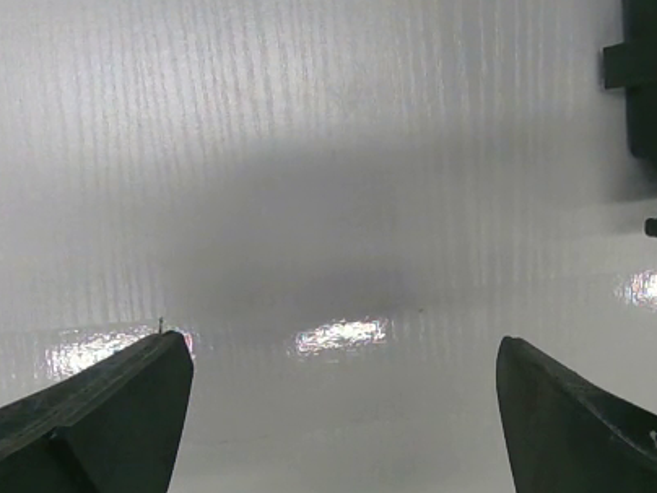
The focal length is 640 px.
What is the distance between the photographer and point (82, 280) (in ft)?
0.71

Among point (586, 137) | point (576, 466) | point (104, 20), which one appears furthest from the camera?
point (586, 137)

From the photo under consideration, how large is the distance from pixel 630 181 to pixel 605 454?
176 millimetres

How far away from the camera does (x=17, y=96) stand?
205 millimetres

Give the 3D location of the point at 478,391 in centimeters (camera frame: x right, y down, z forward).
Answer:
(5.7, 5.5, 23.7)

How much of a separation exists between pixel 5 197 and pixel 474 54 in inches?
6.33

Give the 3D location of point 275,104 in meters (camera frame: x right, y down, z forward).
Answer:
(-0.017, -0.046, 0.212)

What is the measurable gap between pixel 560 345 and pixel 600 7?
0.12 meters

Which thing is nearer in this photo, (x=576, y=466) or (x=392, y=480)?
(x=576, y=466)

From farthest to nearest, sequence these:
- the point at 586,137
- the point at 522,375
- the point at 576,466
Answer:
1. the point at 586,137
2. the point at 522,375
3. the point at 576,466

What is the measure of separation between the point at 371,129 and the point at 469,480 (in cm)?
14.0

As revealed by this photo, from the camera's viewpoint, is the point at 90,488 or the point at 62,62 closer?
the point at 90,488

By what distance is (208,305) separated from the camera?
0.727 ft

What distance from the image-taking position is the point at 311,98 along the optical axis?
21.3 cm

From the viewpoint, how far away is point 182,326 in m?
0.22

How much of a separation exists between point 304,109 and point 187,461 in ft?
0.43

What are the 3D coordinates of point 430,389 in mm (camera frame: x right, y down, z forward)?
(38, 54, 235)

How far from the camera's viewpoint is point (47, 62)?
0.20 m

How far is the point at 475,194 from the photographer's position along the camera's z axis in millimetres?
224

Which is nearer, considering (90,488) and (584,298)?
(90,488)

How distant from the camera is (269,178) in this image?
21.6 centimetres

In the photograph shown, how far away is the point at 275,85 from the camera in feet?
0.69
